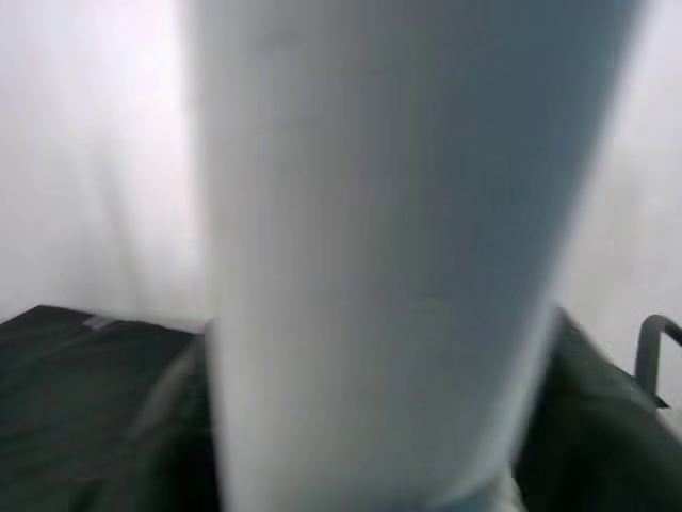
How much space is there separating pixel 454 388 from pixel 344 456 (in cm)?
2.1

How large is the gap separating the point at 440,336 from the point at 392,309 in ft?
0.035

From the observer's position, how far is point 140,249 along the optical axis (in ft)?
2.421

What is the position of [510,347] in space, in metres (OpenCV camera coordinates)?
(0.028, 0.015, 0.073)

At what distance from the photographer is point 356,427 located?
6.7 cm

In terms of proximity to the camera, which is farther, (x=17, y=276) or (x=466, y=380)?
(x=17, y=276)

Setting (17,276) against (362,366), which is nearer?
(362,366)

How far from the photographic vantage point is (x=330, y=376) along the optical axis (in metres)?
0.062

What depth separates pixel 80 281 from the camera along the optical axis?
0.791m

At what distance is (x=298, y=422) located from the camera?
0.218ft

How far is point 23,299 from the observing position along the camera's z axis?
2.743ft

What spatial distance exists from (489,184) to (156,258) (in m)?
0.755

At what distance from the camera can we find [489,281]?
0.069 meters

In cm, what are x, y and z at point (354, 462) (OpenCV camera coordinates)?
(0.2, 3.3, 6.8)

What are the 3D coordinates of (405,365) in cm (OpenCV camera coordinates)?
(0.9, 1.7, 6.6)

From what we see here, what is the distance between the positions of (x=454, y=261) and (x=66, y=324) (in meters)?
0.964

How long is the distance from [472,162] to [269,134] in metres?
0.028

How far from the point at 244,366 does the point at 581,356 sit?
5.7cm

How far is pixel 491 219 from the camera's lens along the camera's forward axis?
0.218 feet

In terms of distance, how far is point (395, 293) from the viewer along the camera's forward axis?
0.204 ft
